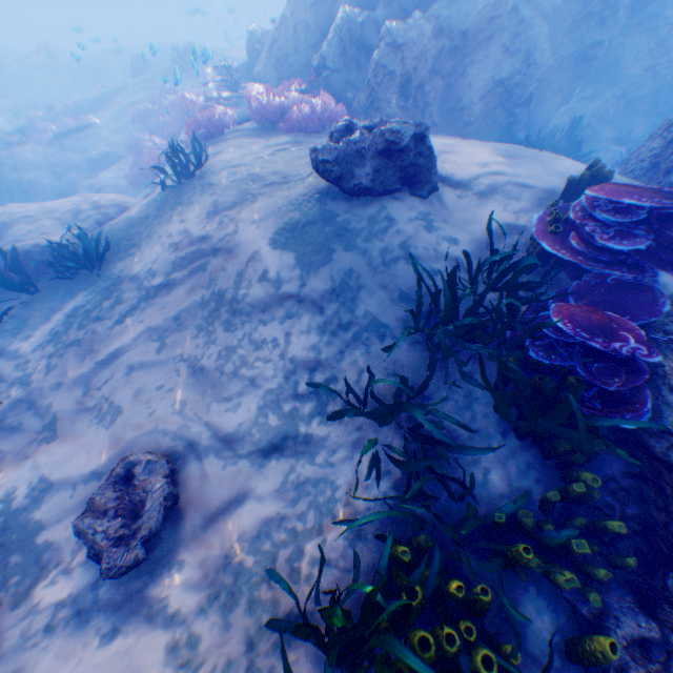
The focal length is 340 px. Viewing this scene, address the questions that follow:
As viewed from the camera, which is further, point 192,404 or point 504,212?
point 504,212

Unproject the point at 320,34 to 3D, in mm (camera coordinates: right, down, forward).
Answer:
(-558, -10353, 11523)

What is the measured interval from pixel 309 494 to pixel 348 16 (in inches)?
495

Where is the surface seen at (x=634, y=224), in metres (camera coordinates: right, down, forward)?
(3.47, -1.30, 3.91)

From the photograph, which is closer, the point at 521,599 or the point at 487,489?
the point at 521,599

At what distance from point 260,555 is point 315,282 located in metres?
3.41

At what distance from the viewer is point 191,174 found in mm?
7934

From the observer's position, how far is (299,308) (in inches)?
190

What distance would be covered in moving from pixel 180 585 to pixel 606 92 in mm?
19332

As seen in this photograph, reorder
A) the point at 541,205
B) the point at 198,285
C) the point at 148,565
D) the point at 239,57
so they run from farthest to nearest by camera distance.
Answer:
the point at 239,57, the point at 541,205, the point at 198,285, the point at 148,565

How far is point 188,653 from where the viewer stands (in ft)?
9.32

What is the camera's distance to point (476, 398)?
168 inches

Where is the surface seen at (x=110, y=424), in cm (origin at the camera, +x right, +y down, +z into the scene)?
(-308, 120, 459)

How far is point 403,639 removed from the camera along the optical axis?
2.90 m

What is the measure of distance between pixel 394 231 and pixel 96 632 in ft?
19.0

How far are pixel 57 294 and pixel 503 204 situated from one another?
859 centimetres

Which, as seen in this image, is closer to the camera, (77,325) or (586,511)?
(586,511)

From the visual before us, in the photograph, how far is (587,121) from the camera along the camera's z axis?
13.0 metres

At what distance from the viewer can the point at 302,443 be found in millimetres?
4066

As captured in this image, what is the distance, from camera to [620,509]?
3.45 meters

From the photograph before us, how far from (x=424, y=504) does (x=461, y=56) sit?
1201 centimetres

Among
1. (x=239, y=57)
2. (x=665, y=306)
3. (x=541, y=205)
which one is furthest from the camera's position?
(x=239, y=57)

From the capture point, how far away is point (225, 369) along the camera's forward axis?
4.64 meters
